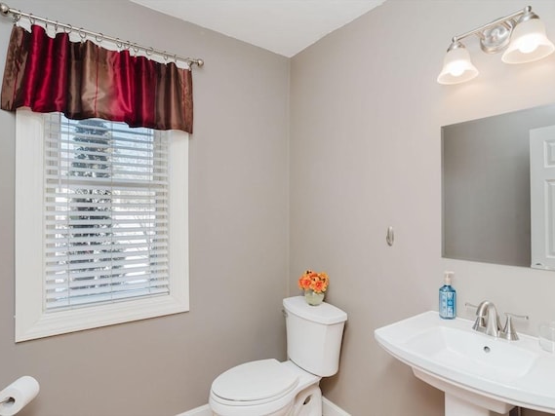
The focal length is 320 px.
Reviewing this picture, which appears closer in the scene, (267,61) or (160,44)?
(160,44)

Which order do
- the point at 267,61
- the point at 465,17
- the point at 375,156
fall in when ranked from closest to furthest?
the point at 465,17, the point at 375,156, the point at 267,61

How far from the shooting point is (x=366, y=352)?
6.21 feet

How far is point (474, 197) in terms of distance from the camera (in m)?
1.44

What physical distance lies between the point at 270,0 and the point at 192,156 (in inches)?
40.1

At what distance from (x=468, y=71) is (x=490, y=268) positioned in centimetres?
86

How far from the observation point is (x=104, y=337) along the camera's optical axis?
1.78m

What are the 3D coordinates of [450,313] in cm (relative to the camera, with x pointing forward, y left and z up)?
(144, -78, -48)

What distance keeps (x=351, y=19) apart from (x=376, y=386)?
2.20 metres

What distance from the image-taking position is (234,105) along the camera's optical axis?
225 centimetres

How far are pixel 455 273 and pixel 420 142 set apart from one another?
66 cm

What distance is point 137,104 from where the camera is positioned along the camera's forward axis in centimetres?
183

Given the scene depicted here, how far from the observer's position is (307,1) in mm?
1838

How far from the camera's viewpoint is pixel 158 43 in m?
1.96

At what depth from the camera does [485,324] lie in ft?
4.29

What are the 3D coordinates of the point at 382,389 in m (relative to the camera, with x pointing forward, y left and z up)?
(1.79, -0.59, -1.01)

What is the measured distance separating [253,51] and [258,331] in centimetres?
204

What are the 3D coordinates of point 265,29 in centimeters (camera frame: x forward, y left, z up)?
(213, 8, 118)

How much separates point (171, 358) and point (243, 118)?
64.5 inches

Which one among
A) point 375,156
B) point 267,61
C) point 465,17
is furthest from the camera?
point 267,61

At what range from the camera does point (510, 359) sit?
1.17 m

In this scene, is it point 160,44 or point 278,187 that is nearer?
point 160,44

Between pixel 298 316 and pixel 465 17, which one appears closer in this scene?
pixel 465 17
